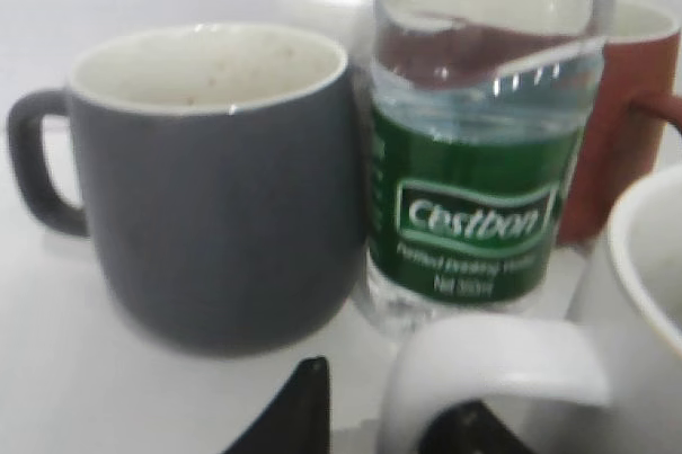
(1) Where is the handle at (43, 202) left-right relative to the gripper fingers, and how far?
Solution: Left by 11.5 centimeters.
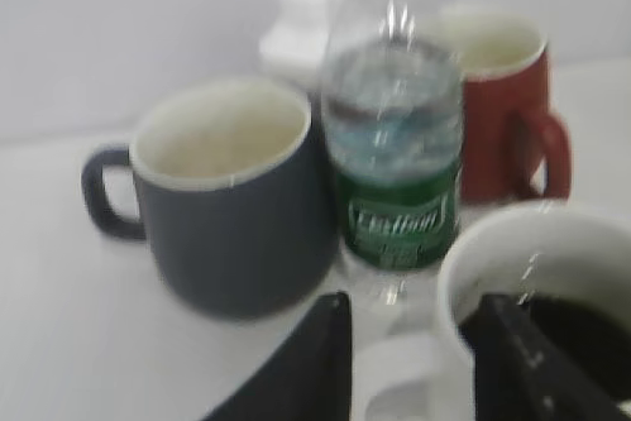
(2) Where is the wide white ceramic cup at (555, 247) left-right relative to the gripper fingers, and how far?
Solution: Right by 5.6 centimeters.
